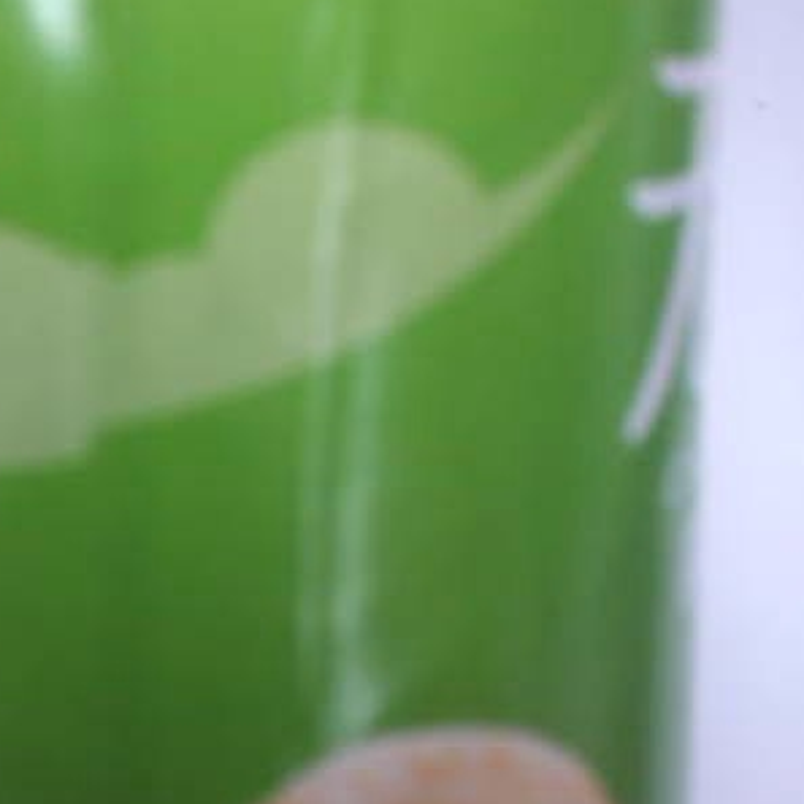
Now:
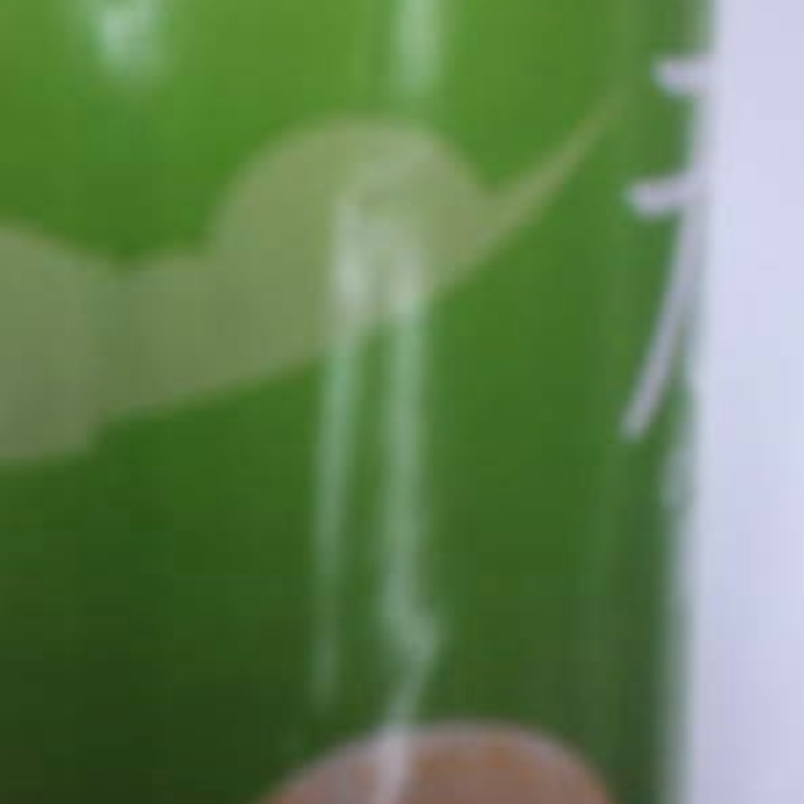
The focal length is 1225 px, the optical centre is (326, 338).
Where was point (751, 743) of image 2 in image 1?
out of view
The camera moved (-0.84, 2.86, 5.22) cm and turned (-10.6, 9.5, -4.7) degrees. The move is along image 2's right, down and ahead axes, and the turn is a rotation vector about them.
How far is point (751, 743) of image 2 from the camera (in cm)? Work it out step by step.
Same point in image 1: out of view, so can't triangulate
Depth by eye: about 19.2 cm
